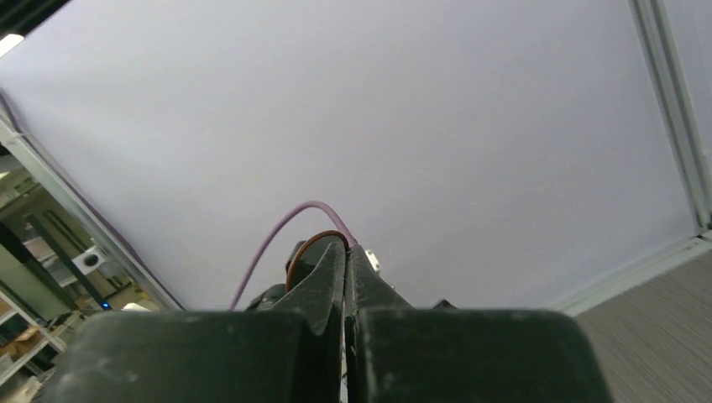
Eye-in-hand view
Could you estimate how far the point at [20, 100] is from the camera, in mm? About 627mm
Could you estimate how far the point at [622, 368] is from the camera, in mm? About 571mm
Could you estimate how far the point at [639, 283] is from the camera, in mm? About 676mm
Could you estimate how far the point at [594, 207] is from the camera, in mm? About 726mm
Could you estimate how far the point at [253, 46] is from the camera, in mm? About 605mm
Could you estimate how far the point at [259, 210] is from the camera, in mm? About 703mm
